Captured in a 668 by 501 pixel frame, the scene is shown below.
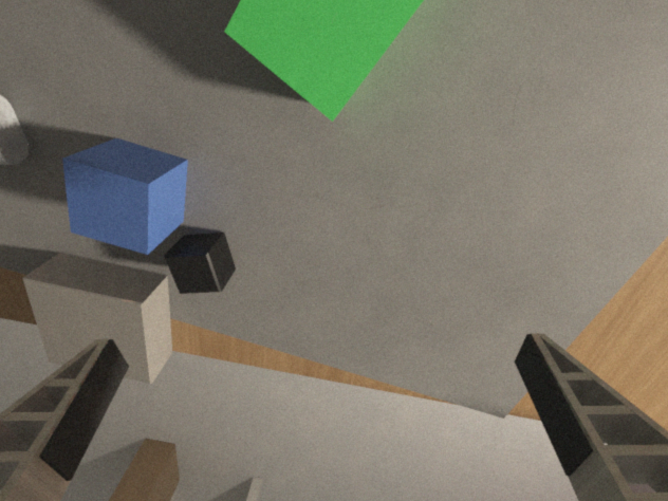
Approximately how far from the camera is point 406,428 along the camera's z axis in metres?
1.736

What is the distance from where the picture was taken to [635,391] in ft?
0.805

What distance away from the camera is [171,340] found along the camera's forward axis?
0.875 ft

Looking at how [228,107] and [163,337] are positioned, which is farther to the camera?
[163,337]

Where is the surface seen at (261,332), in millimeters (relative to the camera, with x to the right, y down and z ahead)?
(-50, 57, 254)

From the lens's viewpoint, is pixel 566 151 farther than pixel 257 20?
Yes

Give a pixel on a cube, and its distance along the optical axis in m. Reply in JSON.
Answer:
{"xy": [201, 263], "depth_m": 0.198}

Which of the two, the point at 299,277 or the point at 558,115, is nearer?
the point at 558,115

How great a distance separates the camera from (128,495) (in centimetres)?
176.9

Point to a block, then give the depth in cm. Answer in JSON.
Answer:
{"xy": [125, 193], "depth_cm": 16.7}

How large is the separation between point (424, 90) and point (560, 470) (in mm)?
2230

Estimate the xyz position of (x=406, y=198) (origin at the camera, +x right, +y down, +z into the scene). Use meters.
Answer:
(0.038, -0.028, 0.195)

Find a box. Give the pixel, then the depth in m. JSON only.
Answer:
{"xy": [101, 311], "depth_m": 0.218}

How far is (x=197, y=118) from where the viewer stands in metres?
0.186

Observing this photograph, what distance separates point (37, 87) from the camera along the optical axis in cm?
18.6

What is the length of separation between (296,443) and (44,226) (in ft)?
6.370

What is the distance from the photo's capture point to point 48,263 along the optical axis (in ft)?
0.744

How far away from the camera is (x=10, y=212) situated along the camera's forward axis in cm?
22.7

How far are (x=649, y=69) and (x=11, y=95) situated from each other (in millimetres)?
303

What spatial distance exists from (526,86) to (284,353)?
21.5 centimetres
